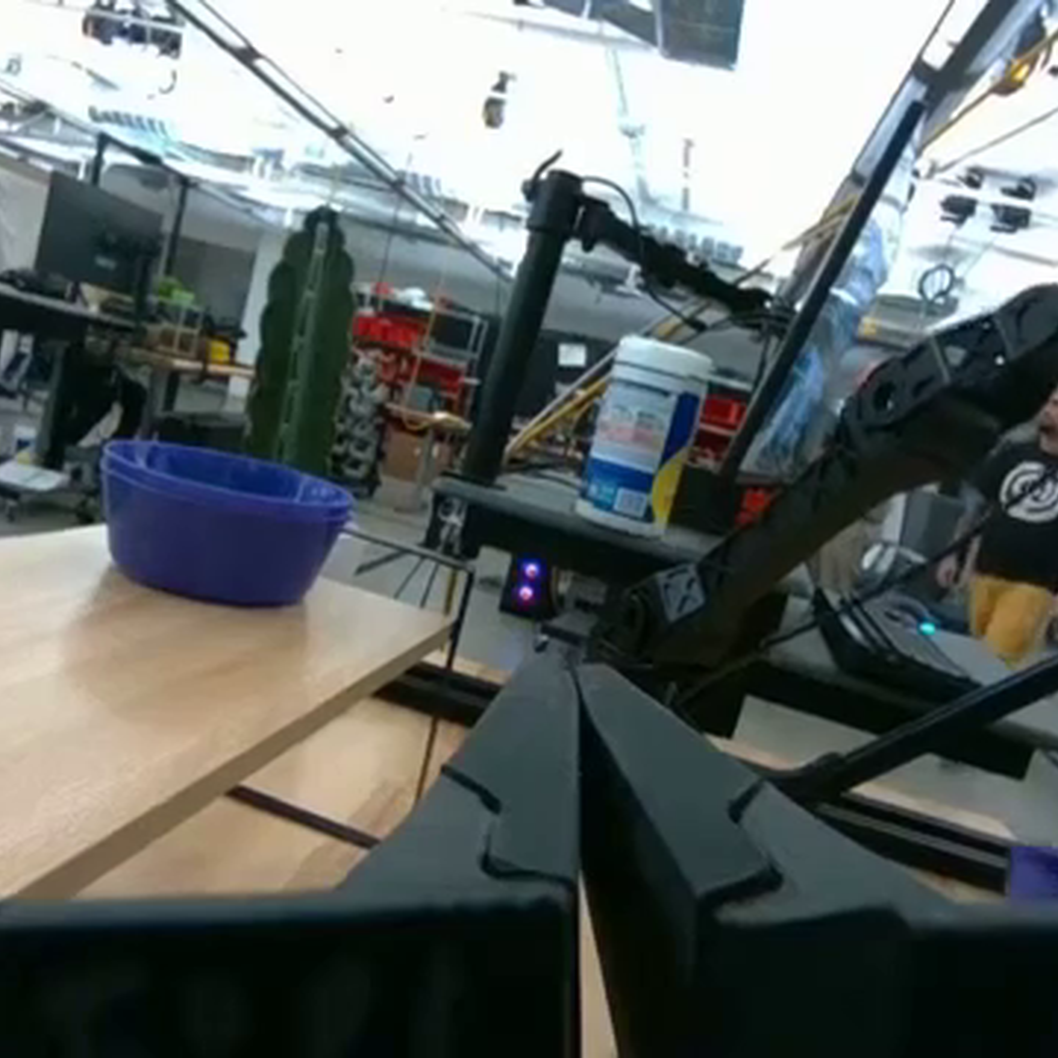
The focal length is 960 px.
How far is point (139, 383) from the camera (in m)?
3.639
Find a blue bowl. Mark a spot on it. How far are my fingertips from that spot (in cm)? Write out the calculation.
Where the fingertips would meet: at (584, 705), depth: about 11.0 cm
Blue bowl: at (210, 542), depth: about 43.0 cm
Ahead = object depth - fingertip depth = 43.0 - 11.0 = 32.0 cm
Right of the fingertips: about -13.9 cm
Down from the fingertips: about -1.8 cm
Total distance = sqrt(ahead^2 + right^2 + down^2) = sqrt(32.0^2 + (-13.9)^2 + (-1.8)^2) = 34.9 cm
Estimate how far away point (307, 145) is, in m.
4.008
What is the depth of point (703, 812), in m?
0.070
